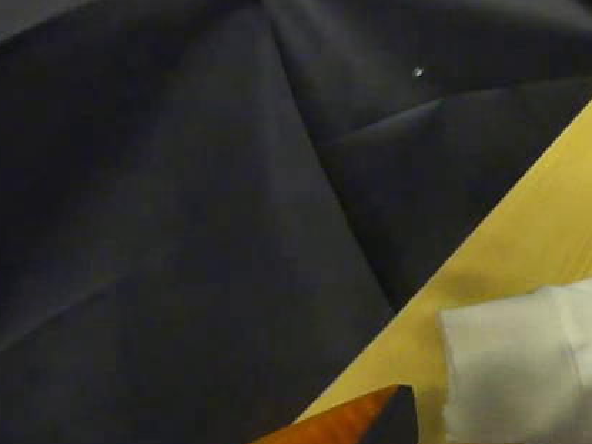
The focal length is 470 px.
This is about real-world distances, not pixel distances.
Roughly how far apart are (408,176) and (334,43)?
221mm

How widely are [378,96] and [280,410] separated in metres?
0.569

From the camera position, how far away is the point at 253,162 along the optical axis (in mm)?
588

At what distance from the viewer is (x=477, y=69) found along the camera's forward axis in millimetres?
507

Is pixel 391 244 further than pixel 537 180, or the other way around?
pixel 391 244

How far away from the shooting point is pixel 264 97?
56.4 cm

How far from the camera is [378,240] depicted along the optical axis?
664 millimetres

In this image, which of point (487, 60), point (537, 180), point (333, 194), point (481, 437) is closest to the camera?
point (481, 437)

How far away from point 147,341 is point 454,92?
554 mm

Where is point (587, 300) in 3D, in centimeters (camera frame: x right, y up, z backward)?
(14.8, -5.1, -20.1)

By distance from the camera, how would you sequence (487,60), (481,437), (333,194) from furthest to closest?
(333,194) > (487,60) > (481,437)

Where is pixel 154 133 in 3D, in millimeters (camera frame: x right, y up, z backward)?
(-178, 108, -524)

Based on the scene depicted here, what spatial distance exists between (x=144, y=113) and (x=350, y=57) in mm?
264

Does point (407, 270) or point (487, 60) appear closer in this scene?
point (487, 60)

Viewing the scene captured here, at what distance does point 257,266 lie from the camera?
63.5 centimetres

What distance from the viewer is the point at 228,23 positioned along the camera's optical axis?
512mm

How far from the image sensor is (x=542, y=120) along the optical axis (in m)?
0.511

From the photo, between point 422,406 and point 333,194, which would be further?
point 333,194

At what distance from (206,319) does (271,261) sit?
13.2cm

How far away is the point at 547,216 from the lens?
0.899 feet

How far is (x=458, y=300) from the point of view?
0.822 feet

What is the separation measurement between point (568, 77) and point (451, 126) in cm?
17.1

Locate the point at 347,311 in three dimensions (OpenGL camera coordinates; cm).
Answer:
(7.4, -15.9, -71.3)
